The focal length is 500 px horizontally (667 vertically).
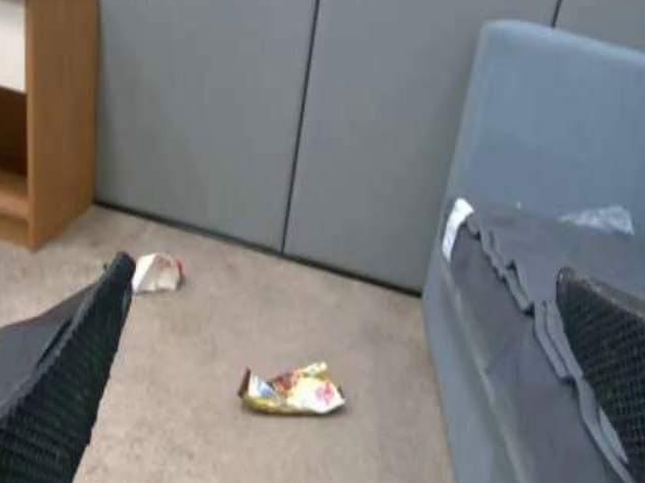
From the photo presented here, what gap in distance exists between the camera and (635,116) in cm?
105.8

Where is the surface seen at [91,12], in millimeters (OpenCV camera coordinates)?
(-568, -421, 1230)

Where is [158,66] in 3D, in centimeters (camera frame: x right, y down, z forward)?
(-42.3, -33.7, 129.4)

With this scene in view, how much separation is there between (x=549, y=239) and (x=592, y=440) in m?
0.490

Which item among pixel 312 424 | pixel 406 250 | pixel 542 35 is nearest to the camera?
pixel 312 424

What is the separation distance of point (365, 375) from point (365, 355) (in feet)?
0.211

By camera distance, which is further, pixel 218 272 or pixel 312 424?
pixel 218 272

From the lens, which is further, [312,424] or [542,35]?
[542,35]

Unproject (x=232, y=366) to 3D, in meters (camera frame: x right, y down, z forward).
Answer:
(-0.170, 0.177, 0.925)

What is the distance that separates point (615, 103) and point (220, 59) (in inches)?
35.78

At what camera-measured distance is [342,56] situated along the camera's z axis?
126.5 centimetres

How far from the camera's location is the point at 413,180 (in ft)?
4.325

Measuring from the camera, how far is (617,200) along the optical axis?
3.562 feet

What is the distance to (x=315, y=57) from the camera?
4.170 ft

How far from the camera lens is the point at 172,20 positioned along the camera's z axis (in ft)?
4.163

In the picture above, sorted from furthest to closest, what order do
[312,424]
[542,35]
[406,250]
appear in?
[406,250], [542,35], [312,424]

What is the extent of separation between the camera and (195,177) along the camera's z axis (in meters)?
1.354

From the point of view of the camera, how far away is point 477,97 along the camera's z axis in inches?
43.93

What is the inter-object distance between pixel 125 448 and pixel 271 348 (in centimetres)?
36.1

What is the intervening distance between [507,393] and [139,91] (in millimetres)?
1101

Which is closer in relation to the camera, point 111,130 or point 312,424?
point 312,424

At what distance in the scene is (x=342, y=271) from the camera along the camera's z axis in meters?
1.389

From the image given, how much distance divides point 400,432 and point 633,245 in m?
0.543
